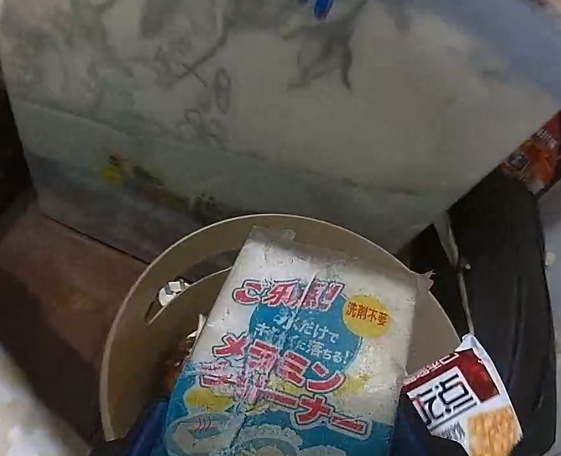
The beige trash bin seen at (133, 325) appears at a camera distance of 19 cm.
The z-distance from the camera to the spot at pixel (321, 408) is 10 cm.
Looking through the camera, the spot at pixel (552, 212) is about 89 cm away.
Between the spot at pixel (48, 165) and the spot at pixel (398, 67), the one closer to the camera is the spot at pixel (398, 67).
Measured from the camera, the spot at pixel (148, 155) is 30 cm away.
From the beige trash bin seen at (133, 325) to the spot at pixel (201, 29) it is 17 cm.
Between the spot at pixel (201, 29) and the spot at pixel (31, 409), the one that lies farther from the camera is the spot at pixel (201, 29).
